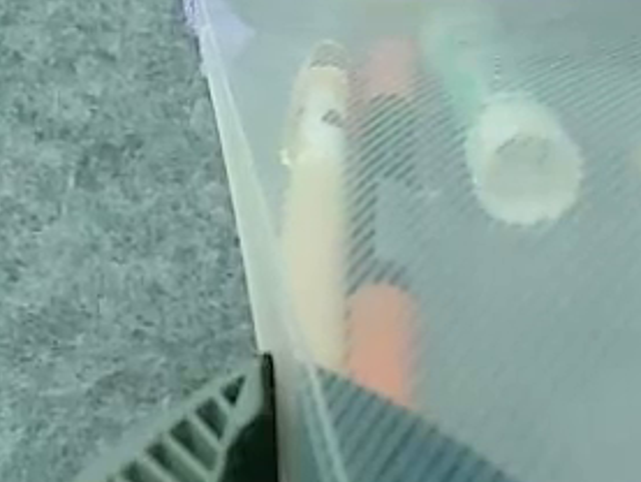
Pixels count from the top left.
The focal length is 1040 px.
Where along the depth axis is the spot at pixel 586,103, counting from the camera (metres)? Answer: 0.23
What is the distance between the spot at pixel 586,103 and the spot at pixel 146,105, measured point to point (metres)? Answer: 0.10
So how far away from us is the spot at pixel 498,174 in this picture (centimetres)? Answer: 22
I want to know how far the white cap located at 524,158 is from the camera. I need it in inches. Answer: 9
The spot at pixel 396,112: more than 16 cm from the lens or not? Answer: Yes
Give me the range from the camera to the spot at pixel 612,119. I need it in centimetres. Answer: 23
